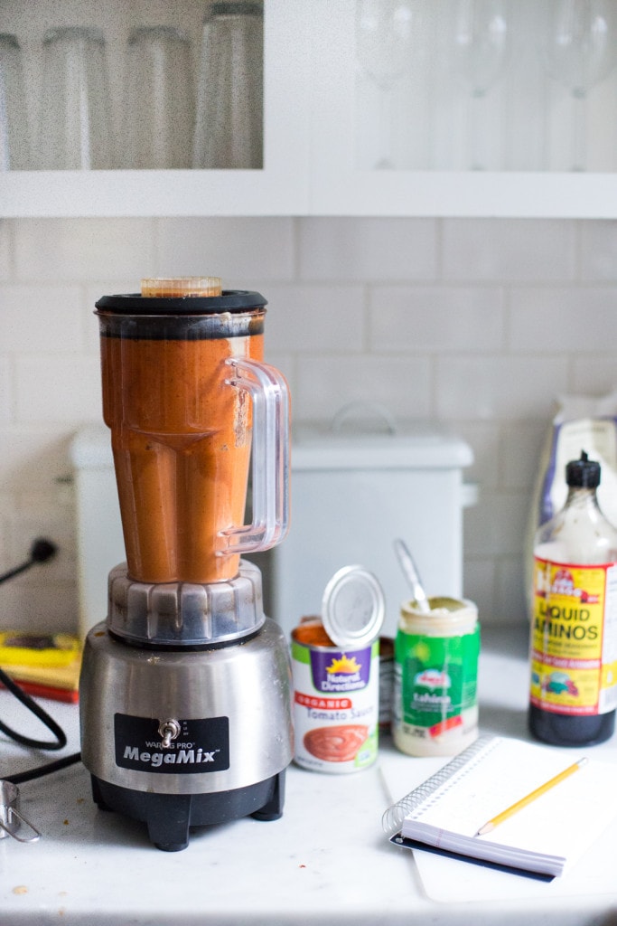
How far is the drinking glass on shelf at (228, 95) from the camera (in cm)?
93.5
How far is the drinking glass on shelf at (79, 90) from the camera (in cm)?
93.4
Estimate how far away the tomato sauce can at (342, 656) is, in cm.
90.6
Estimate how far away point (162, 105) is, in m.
0.935
